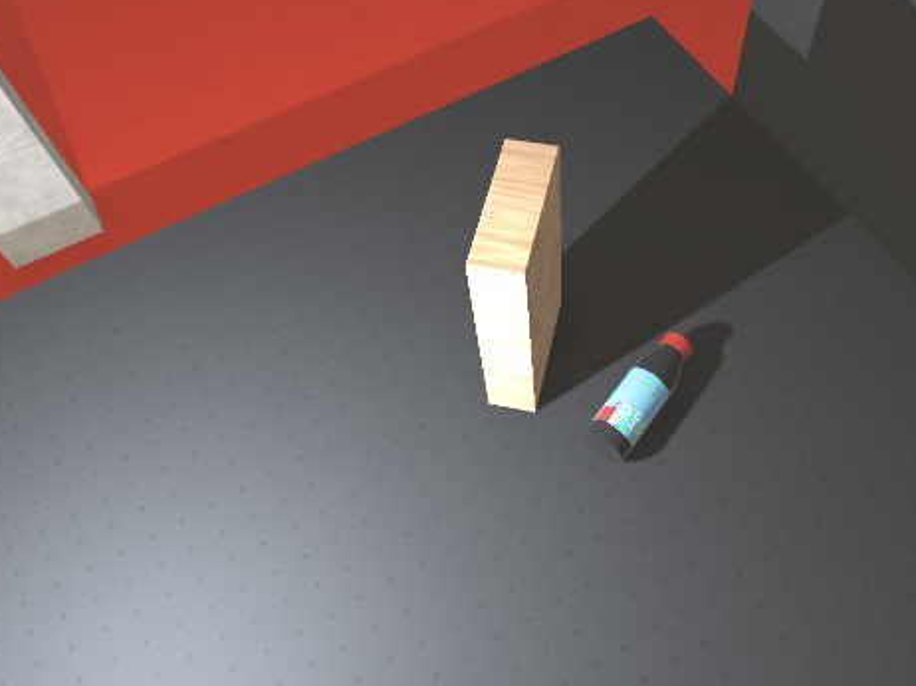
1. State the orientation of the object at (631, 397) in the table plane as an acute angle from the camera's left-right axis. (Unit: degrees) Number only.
51
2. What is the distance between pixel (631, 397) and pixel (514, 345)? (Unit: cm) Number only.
13.3
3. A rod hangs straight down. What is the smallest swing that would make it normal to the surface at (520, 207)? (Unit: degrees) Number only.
0
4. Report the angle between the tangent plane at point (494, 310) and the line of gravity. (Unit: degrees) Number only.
0
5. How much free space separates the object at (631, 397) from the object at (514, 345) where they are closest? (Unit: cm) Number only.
5.5
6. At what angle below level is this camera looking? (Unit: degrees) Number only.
60
